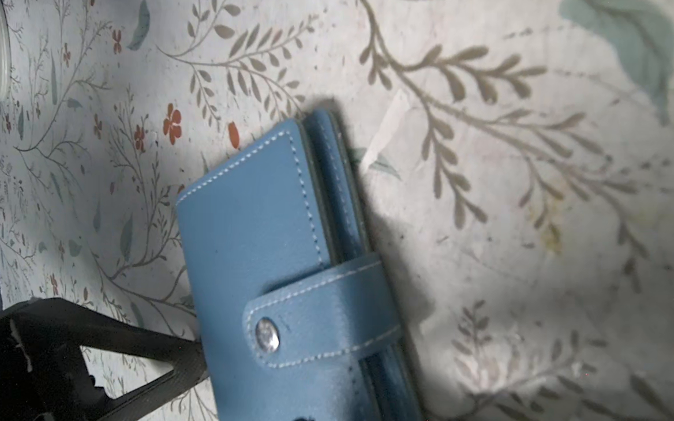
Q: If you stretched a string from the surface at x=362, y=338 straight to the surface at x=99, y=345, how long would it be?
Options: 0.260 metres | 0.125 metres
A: 0.125 metres
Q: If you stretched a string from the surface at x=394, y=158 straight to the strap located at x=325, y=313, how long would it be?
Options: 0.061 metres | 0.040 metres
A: 0.040 metres
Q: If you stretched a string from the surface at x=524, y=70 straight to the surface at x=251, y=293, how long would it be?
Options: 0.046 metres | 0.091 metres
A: 0.091 metres
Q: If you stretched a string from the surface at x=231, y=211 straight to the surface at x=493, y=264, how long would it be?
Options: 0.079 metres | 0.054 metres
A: 0.079 metres
